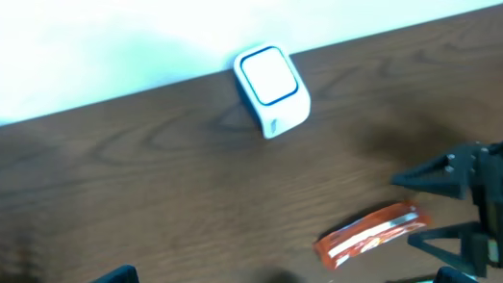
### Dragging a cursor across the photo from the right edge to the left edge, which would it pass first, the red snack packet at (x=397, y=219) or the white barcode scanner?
The red snack packet

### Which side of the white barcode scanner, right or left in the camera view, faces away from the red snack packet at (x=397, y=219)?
Left

